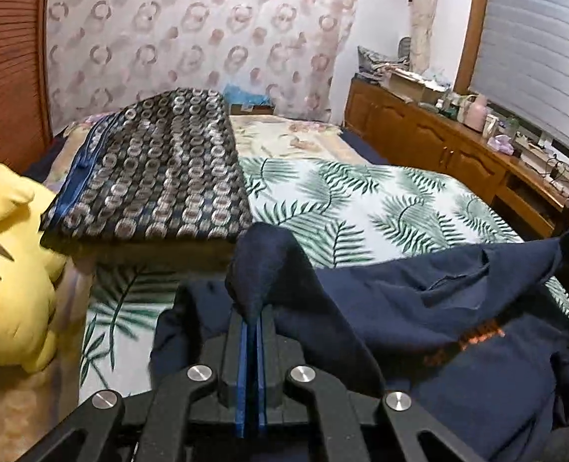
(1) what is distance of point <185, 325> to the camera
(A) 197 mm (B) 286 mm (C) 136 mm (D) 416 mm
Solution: A
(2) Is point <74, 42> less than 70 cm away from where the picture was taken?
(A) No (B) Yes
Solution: A
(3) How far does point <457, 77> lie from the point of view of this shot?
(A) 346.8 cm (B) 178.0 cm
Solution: B
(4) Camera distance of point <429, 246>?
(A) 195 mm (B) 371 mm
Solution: B
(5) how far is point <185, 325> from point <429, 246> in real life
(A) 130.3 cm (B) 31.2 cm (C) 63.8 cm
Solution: B
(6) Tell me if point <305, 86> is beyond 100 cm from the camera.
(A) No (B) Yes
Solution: B
